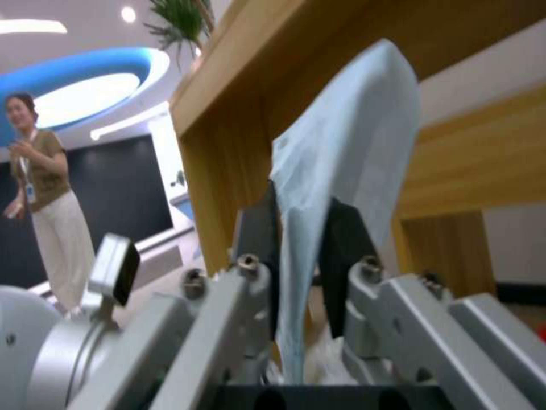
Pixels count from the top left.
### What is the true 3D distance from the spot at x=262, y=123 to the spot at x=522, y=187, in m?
Estimated: 0.905 m.

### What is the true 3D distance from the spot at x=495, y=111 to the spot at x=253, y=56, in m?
Estimated: 0.431 m.

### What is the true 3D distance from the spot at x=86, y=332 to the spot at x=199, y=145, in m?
Estimated: 0.813 m.

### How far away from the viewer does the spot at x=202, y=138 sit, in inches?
Around 38.9 in.

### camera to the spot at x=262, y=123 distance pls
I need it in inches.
44.6 in or so.

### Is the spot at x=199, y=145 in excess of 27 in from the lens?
Yep.

